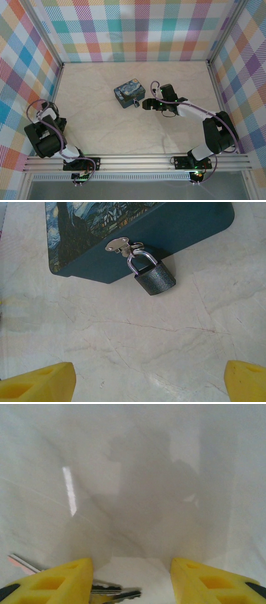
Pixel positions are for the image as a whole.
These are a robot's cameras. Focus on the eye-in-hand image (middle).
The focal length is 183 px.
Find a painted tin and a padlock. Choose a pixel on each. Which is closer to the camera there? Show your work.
Painted tin: at (139, 218), depth ≈ 12.4 cm
Padlock: at (155, 278), depth ≈ 17.5 cm
Depths: 12.4 < 17.5
Closer: painted tin
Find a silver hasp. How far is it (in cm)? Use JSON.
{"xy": [118, 244], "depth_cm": 14.8}
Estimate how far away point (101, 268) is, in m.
0.189
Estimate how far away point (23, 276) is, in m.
0.402
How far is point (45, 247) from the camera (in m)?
0.355
